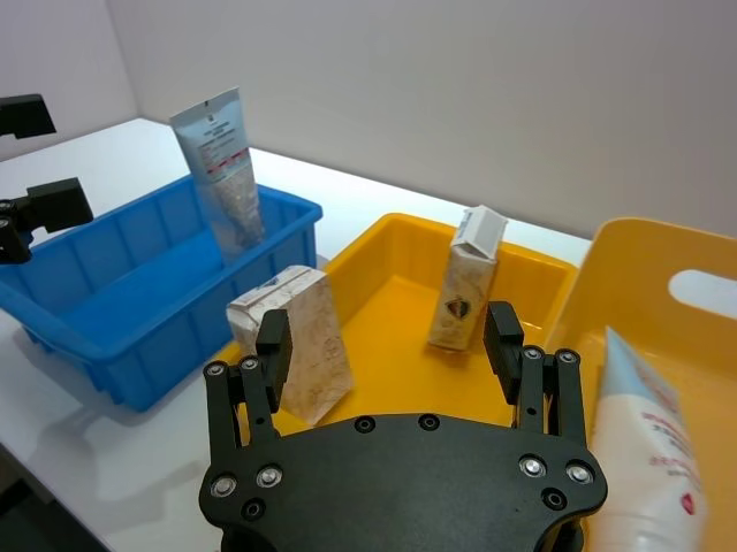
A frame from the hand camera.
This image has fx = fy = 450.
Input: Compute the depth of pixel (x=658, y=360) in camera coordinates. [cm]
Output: about 36.0 cm
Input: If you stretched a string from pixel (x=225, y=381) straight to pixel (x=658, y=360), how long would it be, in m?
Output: about 0.353 m
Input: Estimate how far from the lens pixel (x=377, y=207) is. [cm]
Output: about 55.3 cm
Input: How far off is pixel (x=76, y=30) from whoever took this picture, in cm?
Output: about 69.6 cm
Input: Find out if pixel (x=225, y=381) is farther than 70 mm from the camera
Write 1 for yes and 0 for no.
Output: 1
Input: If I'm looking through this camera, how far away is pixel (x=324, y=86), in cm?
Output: about 56.0 cm
